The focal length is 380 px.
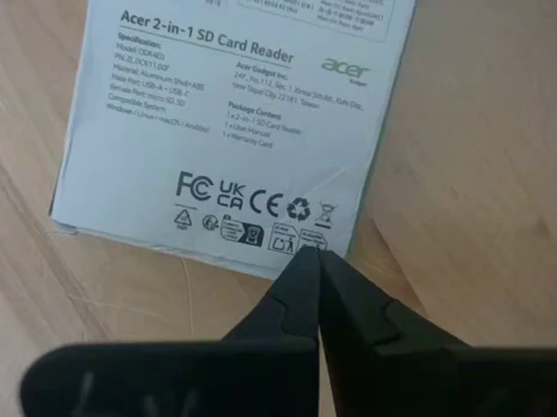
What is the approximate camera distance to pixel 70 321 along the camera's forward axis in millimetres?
121

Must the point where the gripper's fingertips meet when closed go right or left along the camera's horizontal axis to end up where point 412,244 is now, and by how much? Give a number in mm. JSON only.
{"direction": "right", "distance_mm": 27}

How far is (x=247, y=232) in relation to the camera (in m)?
0.098

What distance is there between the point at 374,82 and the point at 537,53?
0.055 m

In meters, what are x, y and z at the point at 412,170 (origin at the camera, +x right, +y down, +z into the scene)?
(0.040, -0.011, 0.112)

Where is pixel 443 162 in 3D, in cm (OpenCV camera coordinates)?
(4.9, -1.4, 11.1)

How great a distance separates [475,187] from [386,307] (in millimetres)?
61

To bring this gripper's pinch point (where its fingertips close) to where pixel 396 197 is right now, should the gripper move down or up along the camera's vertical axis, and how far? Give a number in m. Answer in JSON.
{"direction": "up", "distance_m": 0.022}

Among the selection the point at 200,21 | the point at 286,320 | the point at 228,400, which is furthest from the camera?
the point at 200,21

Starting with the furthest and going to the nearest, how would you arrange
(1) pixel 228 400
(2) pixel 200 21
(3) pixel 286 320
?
(2) pixel 200 21
(3) pixel 286 320
(1) pixel 228 400

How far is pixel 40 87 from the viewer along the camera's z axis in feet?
0.380

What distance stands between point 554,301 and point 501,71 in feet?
0.235

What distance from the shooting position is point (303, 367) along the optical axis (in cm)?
3.6

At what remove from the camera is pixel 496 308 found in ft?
0.372

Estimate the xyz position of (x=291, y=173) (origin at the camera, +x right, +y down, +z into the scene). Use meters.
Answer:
(0.004, -0.009, 0.097)

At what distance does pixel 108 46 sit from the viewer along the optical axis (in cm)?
9.5

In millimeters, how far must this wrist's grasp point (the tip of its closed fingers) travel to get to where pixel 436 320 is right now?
39

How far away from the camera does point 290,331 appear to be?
0.198 feet

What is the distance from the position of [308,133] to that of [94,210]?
5.9 cm

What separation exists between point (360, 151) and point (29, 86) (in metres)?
0.101

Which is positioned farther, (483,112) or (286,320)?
(483,112)

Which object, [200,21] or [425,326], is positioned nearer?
[425,326]

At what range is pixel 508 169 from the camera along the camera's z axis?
0.110m

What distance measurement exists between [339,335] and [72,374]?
5.6cm

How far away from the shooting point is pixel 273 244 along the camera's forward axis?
0.323 ft

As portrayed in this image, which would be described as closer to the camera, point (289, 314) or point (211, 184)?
point (289, 314)

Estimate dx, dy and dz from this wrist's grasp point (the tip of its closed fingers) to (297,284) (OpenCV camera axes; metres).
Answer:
(-0.009, -0.002, -0.031)
